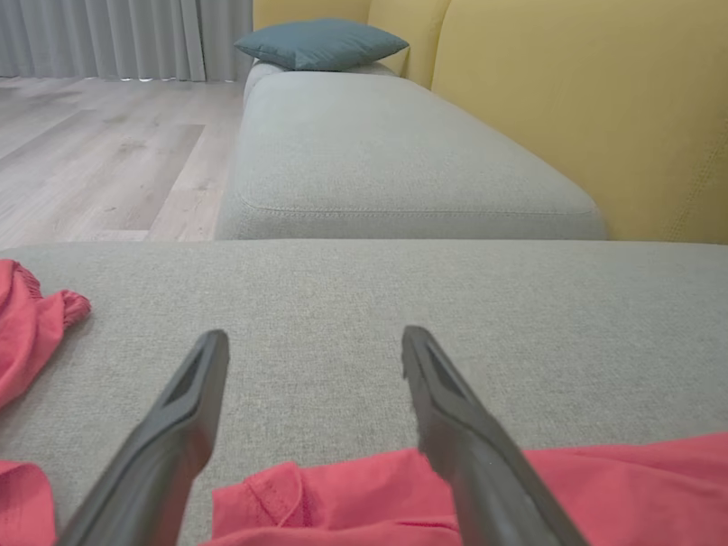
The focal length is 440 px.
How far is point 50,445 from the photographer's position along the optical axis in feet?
0.630

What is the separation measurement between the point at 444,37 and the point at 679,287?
1.313m

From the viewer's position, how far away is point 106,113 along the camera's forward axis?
2.323 meters

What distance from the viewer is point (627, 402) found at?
0.838 feet

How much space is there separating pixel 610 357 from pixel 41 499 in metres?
0.316

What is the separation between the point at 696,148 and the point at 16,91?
3550 millimetres

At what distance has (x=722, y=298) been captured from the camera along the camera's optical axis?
14.74 inches

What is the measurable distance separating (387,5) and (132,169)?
1.389 meters

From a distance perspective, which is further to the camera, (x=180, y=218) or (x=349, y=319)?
(x=180, y=218)

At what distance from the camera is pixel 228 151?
1895mm

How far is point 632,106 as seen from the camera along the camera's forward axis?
0.698m

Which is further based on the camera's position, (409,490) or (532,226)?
(532,226)

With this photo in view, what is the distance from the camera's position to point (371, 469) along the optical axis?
17.6cm

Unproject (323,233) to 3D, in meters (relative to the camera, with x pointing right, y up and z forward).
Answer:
(-0.054, 0.052, 0.582)

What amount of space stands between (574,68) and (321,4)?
2133mm

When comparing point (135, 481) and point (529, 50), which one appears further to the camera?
point (529, 50)

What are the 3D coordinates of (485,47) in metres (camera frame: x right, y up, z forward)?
(0.302, 0.565, 1.175)

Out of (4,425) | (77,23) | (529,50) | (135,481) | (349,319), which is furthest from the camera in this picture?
(77,23)

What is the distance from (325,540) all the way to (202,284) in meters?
0.237

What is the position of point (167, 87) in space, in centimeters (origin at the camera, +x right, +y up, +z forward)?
(-138.2, 131.3, 303.6)

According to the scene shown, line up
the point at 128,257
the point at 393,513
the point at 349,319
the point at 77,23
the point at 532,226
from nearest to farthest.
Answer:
the point at 393,513
the point at 349,319
the point at 128,257
the point at 532,226
the point at 77,23

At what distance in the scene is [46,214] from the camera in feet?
3.986

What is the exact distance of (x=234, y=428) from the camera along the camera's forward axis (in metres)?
0.212
